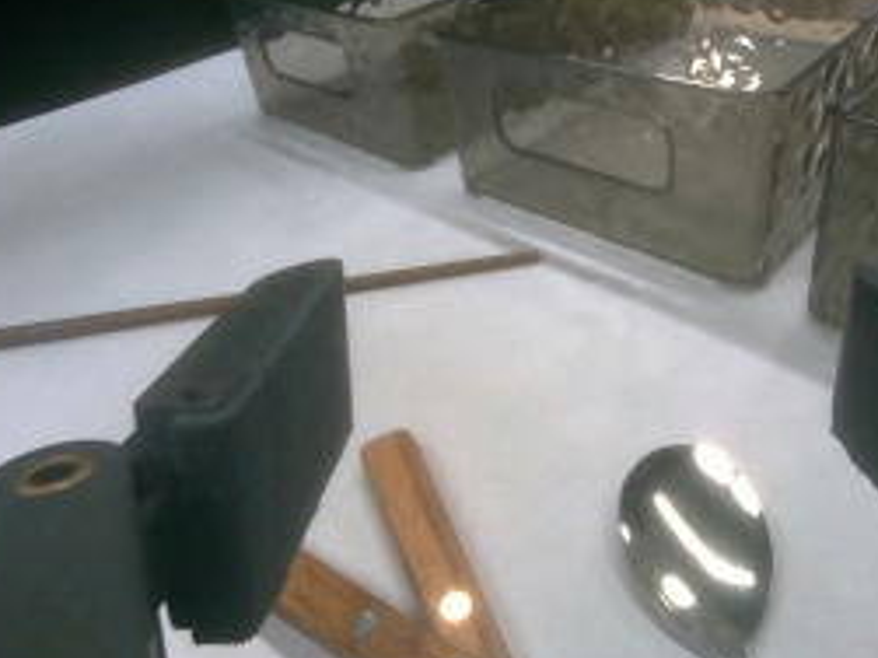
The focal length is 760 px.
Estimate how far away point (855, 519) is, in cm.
19.7
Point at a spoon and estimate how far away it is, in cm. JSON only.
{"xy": [690, 523], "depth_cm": 18.9}
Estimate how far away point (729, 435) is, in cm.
22.4
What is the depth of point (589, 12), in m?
0.40
